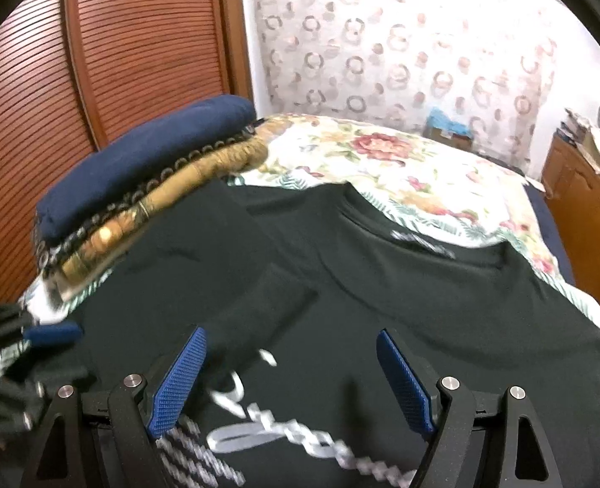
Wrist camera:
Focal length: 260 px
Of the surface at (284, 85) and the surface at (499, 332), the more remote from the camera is the surface at (284, 85).
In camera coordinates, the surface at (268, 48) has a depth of 1.7 meters.
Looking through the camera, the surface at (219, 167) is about 0.3 meters away.
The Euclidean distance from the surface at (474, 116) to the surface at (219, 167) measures 1.9 meters.
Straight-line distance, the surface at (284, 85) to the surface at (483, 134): 1.6 meters.
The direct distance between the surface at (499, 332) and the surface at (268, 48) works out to 2.3 meters.
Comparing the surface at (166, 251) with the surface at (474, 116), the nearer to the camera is the surface at (166, 251).
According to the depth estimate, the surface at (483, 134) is 1.4 meters from the camera.
